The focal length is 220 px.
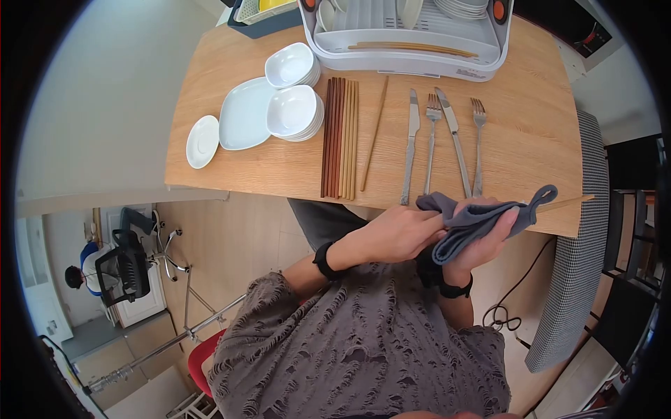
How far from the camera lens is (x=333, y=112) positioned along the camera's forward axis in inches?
15.38

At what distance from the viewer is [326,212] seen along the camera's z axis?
2.139 feet

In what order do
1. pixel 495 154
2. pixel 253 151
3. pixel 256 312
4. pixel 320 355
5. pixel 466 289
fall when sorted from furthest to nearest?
1. pixel 253 151
2. pixel 495 154
3. pixel 466 289
4. pixel 256 312
5. pixel 320 355

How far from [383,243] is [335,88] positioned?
1.059 feet

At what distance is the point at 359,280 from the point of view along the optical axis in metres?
0.401

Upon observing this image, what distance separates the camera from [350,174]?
0.390 metres

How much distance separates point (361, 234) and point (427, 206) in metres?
0.106

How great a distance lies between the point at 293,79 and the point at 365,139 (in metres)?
0.180

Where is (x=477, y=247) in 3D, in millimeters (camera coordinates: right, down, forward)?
(161, 41, 221)

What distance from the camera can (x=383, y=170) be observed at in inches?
14.87

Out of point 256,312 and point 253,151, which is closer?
point 256,312

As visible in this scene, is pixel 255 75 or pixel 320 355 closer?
pixel 320 355

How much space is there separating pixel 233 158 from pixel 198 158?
12.2 cm

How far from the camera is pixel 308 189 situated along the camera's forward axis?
41.0 centimetres

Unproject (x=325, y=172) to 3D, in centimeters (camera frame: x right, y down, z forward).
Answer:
(-3.3, -7.6, 39.6)

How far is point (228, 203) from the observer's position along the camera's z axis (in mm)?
1403

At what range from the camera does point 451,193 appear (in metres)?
0.348

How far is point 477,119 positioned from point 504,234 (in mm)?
239

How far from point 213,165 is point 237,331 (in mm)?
426

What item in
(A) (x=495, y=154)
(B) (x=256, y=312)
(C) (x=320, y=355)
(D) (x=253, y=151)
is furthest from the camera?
(D) (x=253, y=151)

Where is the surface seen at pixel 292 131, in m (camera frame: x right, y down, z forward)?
(-0.090, -0.146, 0.355)

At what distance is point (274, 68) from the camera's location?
0.344 m
